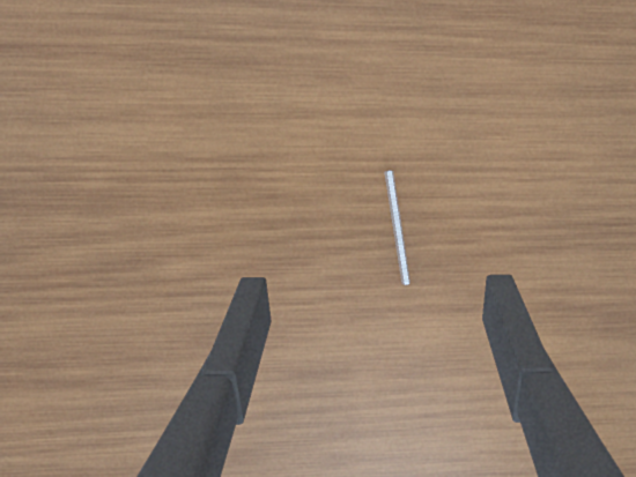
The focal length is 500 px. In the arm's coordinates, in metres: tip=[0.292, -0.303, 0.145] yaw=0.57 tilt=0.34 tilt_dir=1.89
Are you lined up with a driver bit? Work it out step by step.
Driver bit: pixel (397, 226)
Going straight down, the gripper lands at: (354, 221)
Gap right in the image ~ 0.023 m
Gap up in the image ~ -0.003 m
Image right, in the arm's axes = (cos(yaw), sin(yaw)) = (cos(0.57), sin(0.57)) = (0.842, 0.540)
Image up, in the arm's axes = (-sin(yaw), cos(yaw)) = (-0.540, 0.842)
Move = gap right * image right + gap up * image up = 0.023 * (0.842, 0.540) + (-0.003) * (-0.540, 0.842) = (0.021, 0.010) m
New position = tip + move = (0.292, -0.303) + (0.021, 0.010) = (0.313, -0.293) m
Distance to move = sqrt(0.021**2 + 0.010**2) = 0.023 m
Lined up (within 0.02 m)? 0.023 >= 0.02, so no
